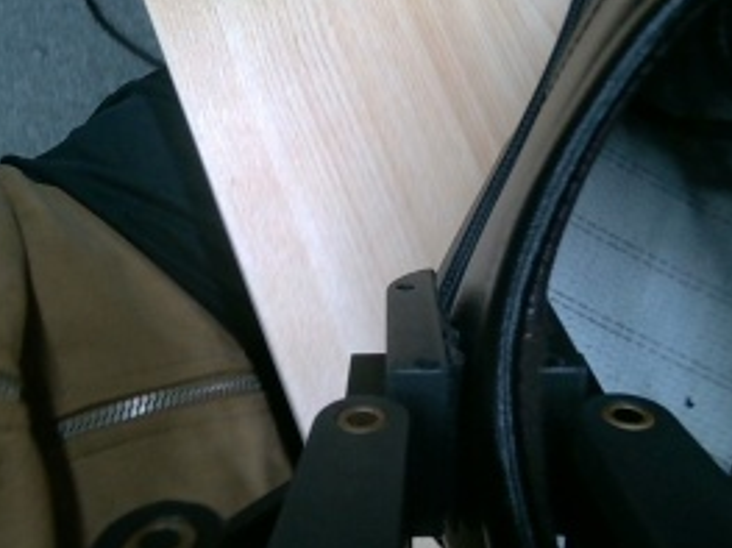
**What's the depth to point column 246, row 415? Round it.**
About 10 in.

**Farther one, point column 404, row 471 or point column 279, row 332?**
Point column 279, row 332 is the farther one.

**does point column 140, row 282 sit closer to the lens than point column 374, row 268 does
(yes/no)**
No

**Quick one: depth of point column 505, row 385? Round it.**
About 3 in from the camera.

